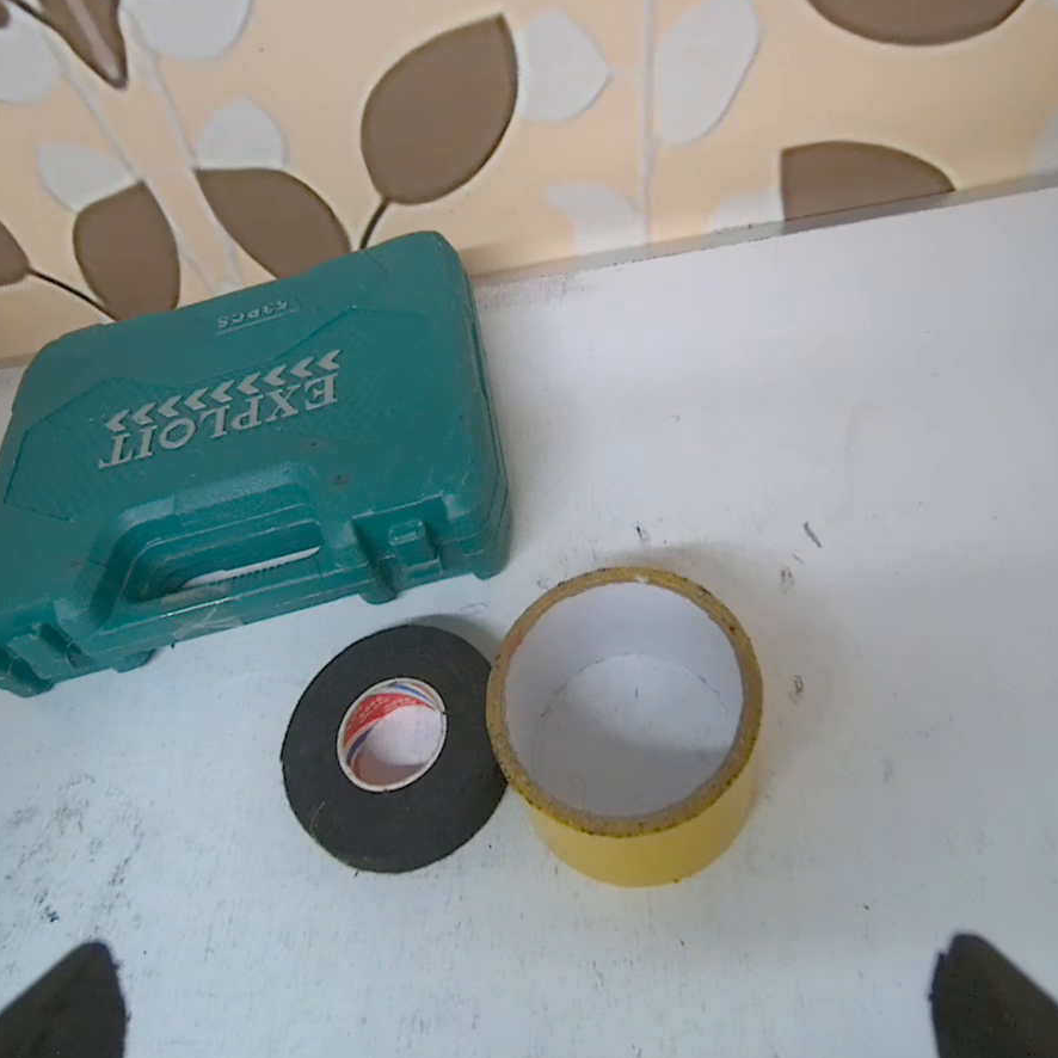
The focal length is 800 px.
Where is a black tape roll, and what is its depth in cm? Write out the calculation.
Location: (399, 830)
Opposite edges: (375, 634), (406, 871)
Apparent span = √((406 - 375)² + (871 - 634)²) = 239 px
Actual span ≈ 9.0 cm
Distance = focal length × actual span / apparent span = 800 × 9.0 / 239 = 30.1 cm
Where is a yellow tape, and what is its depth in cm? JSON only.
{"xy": [646, 850], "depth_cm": 25.0}
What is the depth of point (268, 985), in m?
0.283
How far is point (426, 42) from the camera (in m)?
0.429
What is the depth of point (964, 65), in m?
0.420
